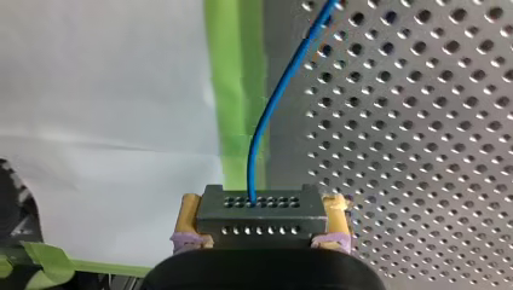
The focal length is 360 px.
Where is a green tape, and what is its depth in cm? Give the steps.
Position in the image: (234, 91)
Edge pixels: (216, 96), (265, 94)
Size in the image = √((265 − 216)² + (96 − 94)²) = 49 px
Actual size ≈ 4.1 cm
Depth = focal length × actual size ÷ size in the image = 360 × 4.1 ÷ 49 = 30.1 cm
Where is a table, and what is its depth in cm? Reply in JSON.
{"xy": [424, 121], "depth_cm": 27.8}
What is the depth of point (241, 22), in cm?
25.6
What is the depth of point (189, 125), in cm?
31.9
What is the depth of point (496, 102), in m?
0.261
